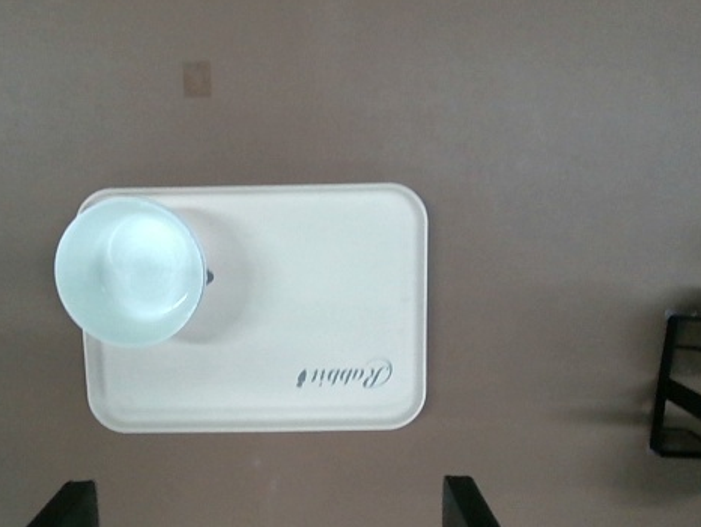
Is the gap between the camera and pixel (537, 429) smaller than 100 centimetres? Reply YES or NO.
YES
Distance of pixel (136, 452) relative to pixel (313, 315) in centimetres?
21.3 centimetres
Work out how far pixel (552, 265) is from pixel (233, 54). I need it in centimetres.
33.5 centimetres
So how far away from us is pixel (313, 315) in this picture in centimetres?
52.5 centimetres
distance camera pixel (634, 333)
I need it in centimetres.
54.6 centimetres
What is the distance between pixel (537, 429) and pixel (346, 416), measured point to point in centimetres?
17.9 centimetres
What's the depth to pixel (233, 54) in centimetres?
49.1 centimetres
